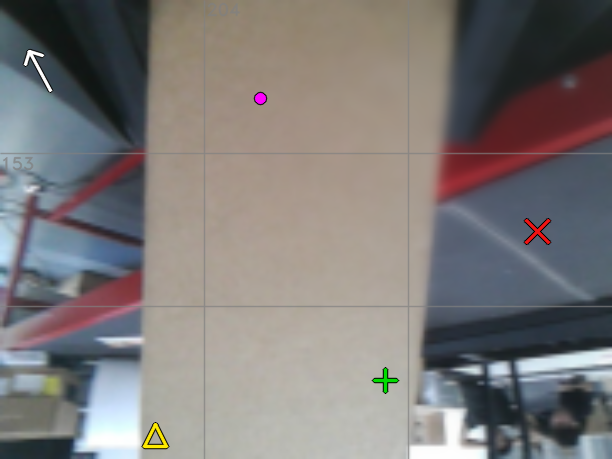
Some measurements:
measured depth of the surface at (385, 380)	8.7 centimetres
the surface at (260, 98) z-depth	8.3 centimetres
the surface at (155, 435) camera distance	8.7 centimetres
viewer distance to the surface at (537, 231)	87.6 centimetres
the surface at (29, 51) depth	7.2 centimetres
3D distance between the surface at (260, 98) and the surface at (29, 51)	3.4 centimetres
